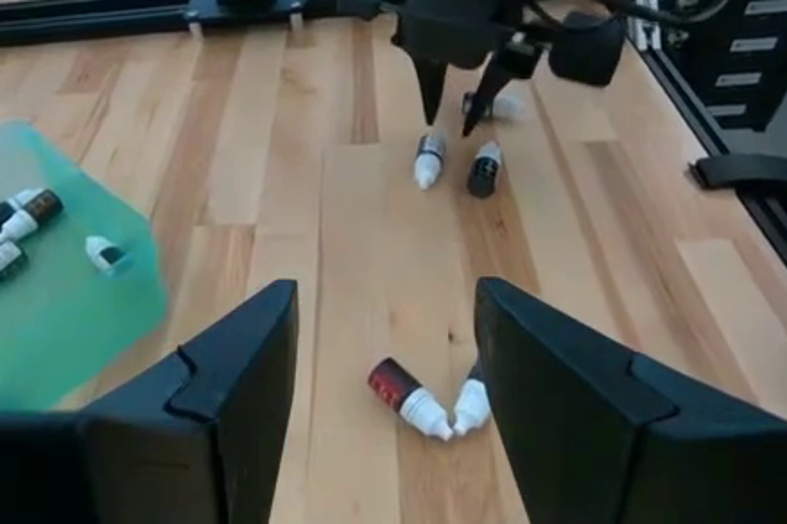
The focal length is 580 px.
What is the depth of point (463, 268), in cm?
35.8
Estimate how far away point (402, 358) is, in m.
0.317
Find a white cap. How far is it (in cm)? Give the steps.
Position in the image: (423, 413)
Edges: (408, 397), (448, 437)
Apparent size = √((448 − 408)² + (437 − 397)²) = 57 px
Actual size ≈ 2.6 cm
Depth = focal length × actual size ÷ apparent size = 580 × 2.6 ÷ 57 = 26.5 cm
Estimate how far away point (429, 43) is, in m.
0.335
